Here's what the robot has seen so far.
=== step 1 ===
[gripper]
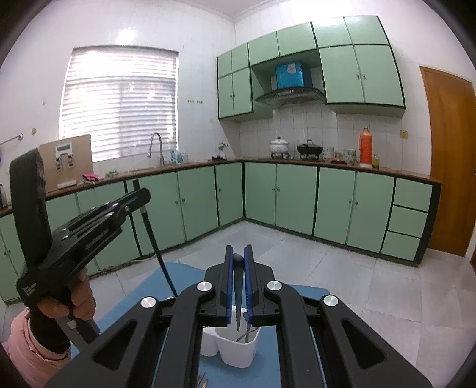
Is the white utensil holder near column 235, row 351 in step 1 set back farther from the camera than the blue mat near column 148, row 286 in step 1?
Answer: no
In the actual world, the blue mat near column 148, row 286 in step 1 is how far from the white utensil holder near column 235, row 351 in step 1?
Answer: 0.39 meters
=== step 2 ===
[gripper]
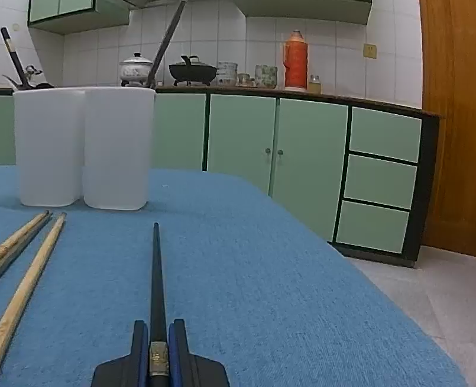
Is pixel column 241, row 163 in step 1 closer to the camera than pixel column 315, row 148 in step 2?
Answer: no
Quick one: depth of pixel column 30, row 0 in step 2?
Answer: 2.17 meters
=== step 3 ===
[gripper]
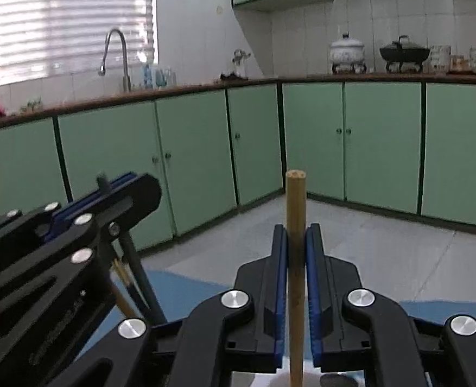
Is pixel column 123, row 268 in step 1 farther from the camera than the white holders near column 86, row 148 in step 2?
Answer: yes
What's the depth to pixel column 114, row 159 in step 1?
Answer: 1.55 meters
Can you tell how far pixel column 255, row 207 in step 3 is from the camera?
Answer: 2.13 meters
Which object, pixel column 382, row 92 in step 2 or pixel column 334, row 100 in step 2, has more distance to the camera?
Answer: pixel column 382, row 92 in step 2
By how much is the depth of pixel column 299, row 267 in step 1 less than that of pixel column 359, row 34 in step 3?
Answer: 0.66 meters
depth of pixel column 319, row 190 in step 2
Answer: 1.81 meters
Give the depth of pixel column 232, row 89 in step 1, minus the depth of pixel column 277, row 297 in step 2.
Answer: 1.91 meters
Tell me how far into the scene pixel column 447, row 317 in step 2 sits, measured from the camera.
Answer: 1.26 meters
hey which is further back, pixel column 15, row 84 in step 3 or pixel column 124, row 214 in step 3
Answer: pixel column 15, row 84 in step 3
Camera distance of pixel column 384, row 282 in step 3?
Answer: 1.22 meters
